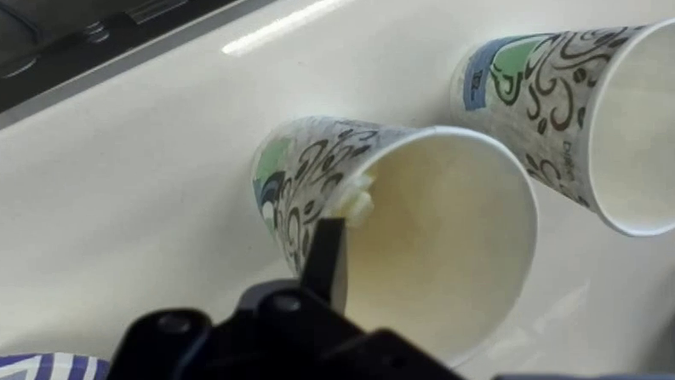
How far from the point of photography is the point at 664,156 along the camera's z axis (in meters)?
0.271

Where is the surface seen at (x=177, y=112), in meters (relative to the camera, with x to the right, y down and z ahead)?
(-0.067, -0.033, 0.270)

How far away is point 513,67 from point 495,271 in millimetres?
96

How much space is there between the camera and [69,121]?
25.6 cm

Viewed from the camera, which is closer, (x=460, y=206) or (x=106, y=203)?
(x=460, y=206)

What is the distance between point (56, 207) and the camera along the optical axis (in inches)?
10.33

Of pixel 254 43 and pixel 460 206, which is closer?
pixel 460 206

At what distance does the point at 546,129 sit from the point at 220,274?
0.525ft

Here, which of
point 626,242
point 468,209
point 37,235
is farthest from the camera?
point 626,242

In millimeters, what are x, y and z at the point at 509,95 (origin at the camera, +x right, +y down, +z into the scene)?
(76, -42, 267)

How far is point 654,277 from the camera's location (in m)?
0.431

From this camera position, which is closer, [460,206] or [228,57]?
[460,206]

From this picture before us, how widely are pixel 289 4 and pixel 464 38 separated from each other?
0.094m

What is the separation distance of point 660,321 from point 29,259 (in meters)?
0.411

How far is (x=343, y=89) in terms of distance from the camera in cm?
29.5

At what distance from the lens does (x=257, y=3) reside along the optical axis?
279 millimetres

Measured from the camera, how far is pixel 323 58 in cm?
28.8

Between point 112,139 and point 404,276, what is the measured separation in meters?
0.132

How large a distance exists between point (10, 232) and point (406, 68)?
18.4 cm

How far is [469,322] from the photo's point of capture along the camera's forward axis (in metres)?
0.228

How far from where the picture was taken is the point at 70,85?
0.265 meters

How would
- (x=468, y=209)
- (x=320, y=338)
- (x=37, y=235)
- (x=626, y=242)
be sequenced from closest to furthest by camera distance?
1. (x=320, y=338)
2. (x=468, y=209)
3. (x=37, y=235)
4. (x=626, y=242)

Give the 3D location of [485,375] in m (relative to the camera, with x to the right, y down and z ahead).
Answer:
(0.092, 0.115, 0.386)
